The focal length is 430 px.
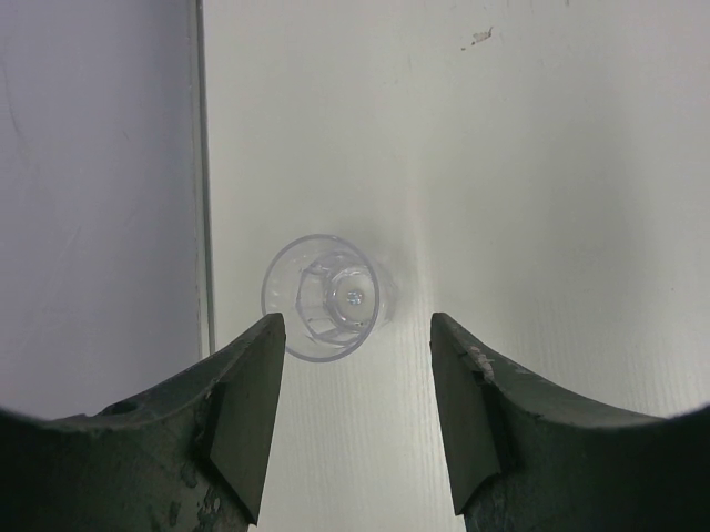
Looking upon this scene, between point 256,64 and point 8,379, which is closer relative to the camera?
point 8,379

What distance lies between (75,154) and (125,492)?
0.378 metres

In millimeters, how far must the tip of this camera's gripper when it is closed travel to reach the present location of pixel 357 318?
217

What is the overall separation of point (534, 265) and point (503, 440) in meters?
0.277

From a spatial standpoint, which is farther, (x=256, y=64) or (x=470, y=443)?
(x=256, y=64)

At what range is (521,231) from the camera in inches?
13.06

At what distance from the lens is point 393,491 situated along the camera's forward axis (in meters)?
0.348

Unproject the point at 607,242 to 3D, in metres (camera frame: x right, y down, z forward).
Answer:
(0.179, -0.017, 0.313)

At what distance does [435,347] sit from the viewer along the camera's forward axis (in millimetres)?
137

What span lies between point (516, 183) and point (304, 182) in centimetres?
18.2

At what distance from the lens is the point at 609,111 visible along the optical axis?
1.047 feet

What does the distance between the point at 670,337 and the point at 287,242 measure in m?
0.306

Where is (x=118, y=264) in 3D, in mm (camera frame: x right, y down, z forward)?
(-215, -1, 379)

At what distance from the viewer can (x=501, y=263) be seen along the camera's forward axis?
335 mm

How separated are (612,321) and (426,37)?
273 mm

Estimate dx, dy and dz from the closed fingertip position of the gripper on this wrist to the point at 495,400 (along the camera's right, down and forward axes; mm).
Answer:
(27, 6, -71)

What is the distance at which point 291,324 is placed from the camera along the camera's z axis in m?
0.312

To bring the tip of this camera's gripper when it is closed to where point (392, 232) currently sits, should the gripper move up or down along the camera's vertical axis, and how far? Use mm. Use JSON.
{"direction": "up", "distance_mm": 47}

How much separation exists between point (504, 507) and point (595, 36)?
14.42 inches

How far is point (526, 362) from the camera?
1.064 ft

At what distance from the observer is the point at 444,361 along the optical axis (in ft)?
0.399

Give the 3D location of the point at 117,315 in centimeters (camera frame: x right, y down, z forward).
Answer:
(-21.2, 4.4, 37.3)

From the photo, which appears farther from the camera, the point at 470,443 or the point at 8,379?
the point at 8,379

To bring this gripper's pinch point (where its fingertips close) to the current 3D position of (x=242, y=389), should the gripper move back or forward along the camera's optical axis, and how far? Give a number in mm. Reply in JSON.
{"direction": "back", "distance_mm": 54}

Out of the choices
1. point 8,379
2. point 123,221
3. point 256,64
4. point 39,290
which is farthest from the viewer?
point 256,64

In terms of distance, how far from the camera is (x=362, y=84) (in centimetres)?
38.2

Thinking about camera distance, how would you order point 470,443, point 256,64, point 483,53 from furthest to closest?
point 256,64 > point 483,53 > point 470,443
